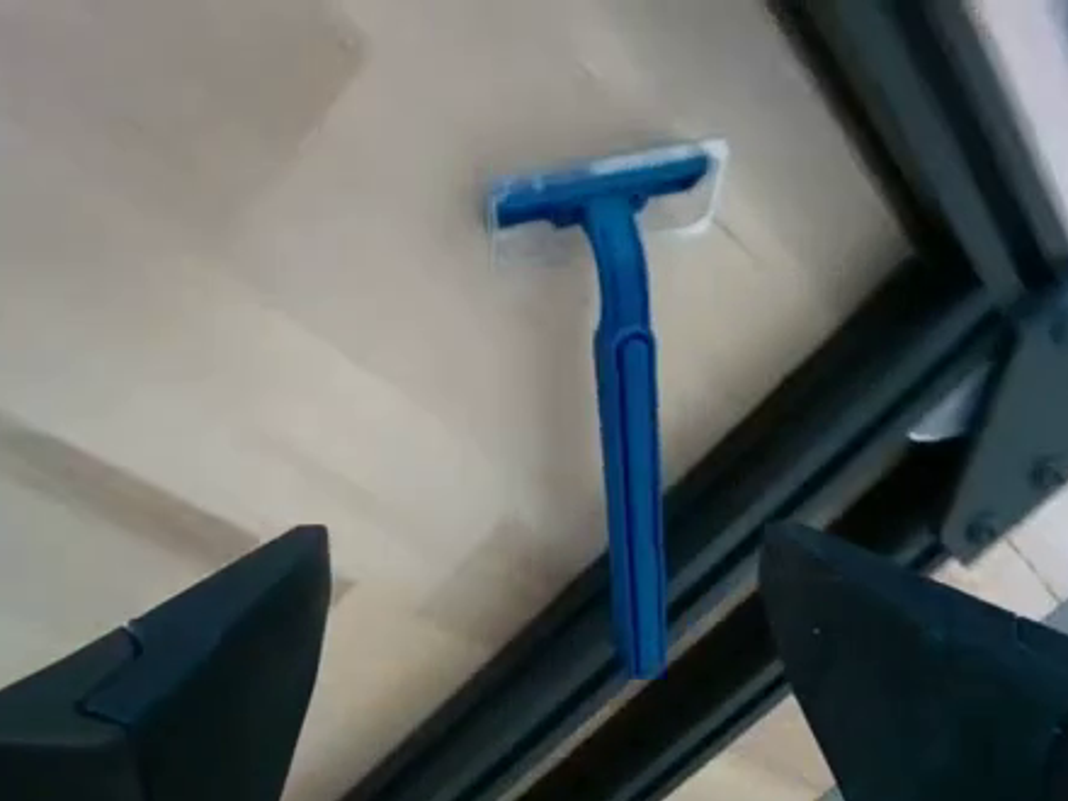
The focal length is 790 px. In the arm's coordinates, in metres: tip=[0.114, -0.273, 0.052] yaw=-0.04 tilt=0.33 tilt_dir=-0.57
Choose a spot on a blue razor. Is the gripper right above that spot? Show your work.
Blue razor: pixel (620, 365)
Where the gripper would land: (456, 380)
Gap right in the picture ≈ 0.024 m
Gap up in the picture ≈ 0.011 m
Picture right, in the arm's axes = (cos(yaw), sin(yaw)) = (cos(-0.04), sin(-0.04)) = (0.999, -0.040)
Picture up, in the arm's axes = (-sin(yaw), cos(yaw)) = (0.040, 0.999)
Move = gap right * picture right + gap up * picture up = 0.024 * (0.999, -0.040) + 0.011 * (0.040, 0.999) = (0.024, 0.010) m
Target = tip + move = (0.114, -0.273) + (0.024, 0.010) = (0.138, -0.263) m
Length of the move = sqrt(0.024^2 + 0.010^2) = 0.026 m
Lined up (within 0.02 m)? 0.026 >= 0.02, so no
